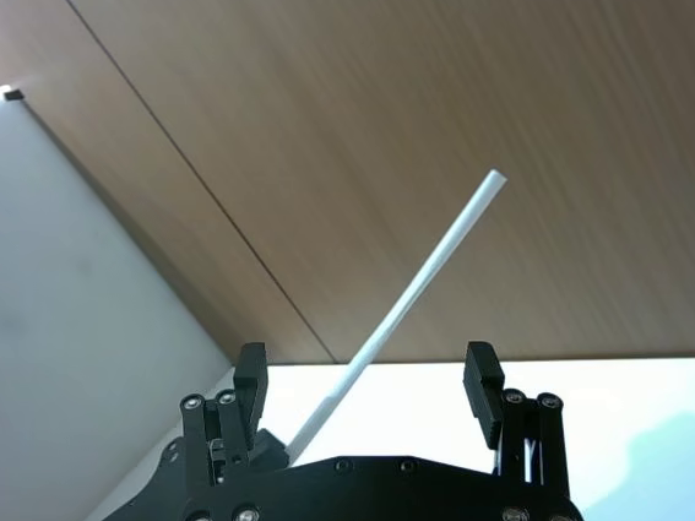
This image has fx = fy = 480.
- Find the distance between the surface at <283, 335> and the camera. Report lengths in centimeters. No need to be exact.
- 80 cm from the camera.
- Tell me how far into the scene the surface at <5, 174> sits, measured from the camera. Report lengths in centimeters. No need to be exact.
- About 80 cm from the camera.
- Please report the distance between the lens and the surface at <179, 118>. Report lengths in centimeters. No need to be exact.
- I'd say 60 cm.
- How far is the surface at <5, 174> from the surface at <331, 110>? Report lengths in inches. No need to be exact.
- Straight line: 26 in.
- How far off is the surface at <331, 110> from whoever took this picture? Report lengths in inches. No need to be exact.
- Estimated at 18 in.
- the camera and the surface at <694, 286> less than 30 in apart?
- Yes
